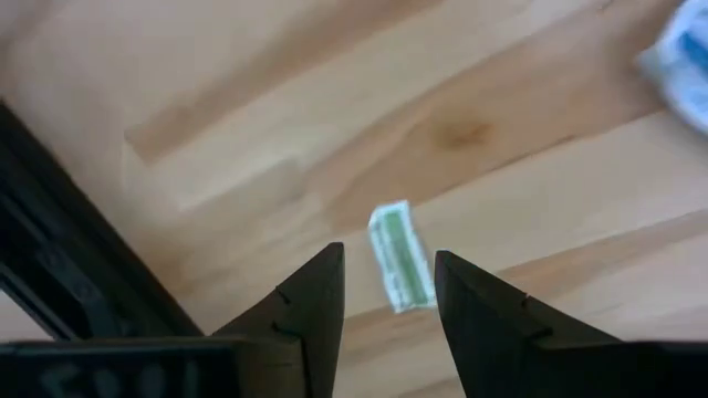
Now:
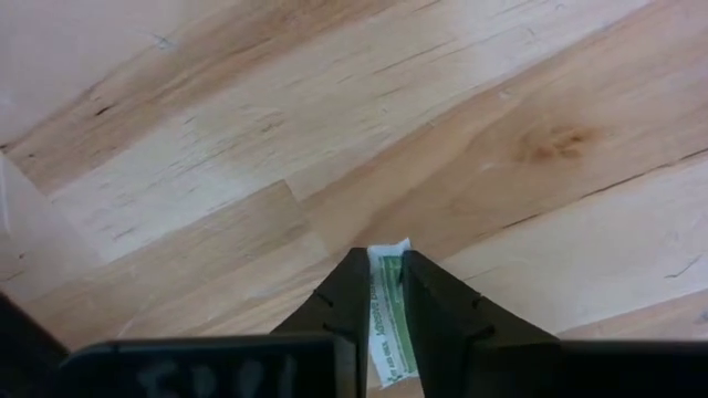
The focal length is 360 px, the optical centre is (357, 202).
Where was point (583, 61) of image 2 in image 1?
[475, 82]
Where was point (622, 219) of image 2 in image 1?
[517, 187]
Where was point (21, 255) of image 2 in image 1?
[129, 207]
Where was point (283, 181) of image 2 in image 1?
[293, 158]
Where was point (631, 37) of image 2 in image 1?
[502, 67]
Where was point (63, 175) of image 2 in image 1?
[159, 153]
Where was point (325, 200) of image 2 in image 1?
[320, 171]
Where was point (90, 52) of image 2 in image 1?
[181, 77]
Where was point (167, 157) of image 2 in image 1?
[222, 142]
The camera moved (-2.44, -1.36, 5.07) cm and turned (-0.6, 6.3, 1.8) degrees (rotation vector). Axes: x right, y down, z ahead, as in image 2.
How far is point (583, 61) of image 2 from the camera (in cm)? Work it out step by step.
Same point in image 1: (475, 82)
Lens distortion: small
Corrected for the turn = (475, 82) rotated by (0.6, -6.3, -1.8) degrees = (429, 78)
Disparity in x = 429 - 583 = -154 px
Pixels from centre = 429 - 357 = 72 px
Depth = (focal length * move right - pixels from centre * move ahead) / disparity = (360 * (-2.44) - 72 * 5.07) / (-154) = (-878.4 - 365.04) / (-154) = -1243.44 / (-154) = 8.1 cm
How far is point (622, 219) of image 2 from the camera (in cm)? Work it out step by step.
Same point in image 1: (517, 187)
Lens distortion: small
Corrected for the turn = (517, 187) rotated by (0.6, -6.3, -1.8) degrees = (471, 180)
Disparity in x = 471 - 622 = -151 px
Pixels from centre = 471 - 357 = 114 px
Depth = (focal length * move right - pixels from centre * move ahead) / disparity = (360 * (-2.44) - 114 * 5.07) / (-151) = (-878.4 - 577.98) / (-151) = -1456.38 / (-151) = 9.6 cm
